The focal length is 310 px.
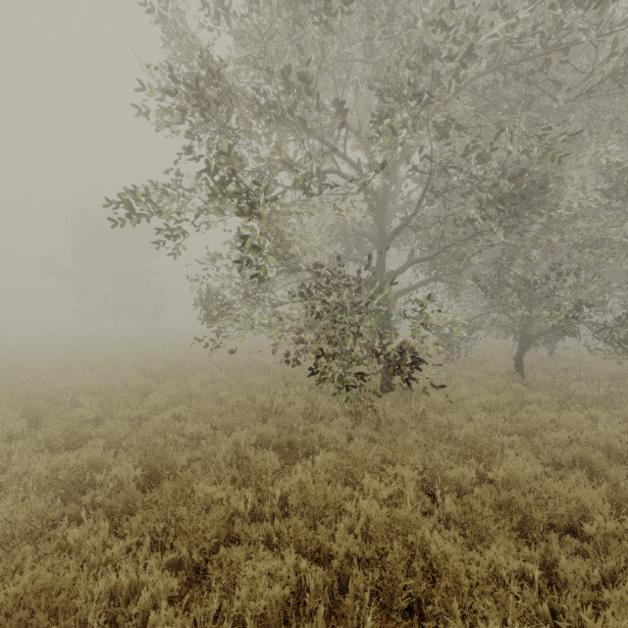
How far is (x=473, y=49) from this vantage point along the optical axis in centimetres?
533

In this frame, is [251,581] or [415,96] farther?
[415,96]

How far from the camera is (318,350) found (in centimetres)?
706

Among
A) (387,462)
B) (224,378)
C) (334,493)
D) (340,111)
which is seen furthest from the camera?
(224,378)

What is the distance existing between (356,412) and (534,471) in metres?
3.78

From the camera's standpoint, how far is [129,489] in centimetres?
398

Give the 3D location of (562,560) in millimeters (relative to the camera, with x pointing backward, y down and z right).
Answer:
(-3361, 2642, 2663)

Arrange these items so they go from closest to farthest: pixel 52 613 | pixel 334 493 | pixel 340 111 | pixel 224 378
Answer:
pixel 52 613, pixel 334 493, pixel 340 111, pixel 224 378

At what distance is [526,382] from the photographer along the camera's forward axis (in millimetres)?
11219

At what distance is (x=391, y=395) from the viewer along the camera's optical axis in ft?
29.8

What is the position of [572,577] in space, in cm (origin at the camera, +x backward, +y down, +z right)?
(-311, 261, 256)

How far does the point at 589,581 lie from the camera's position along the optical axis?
3.30 metres

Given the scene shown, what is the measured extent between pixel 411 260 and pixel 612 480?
274 inches

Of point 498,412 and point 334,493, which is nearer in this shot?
point 334,493

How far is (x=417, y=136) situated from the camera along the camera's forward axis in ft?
16.8

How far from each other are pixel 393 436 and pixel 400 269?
5.58 meters

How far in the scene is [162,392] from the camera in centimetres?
955

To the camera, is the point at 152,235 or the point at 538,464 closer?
the point at 538,464

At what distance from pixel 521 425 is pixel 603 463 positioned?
4.55 feet

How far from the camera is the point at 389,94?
6.28 meters
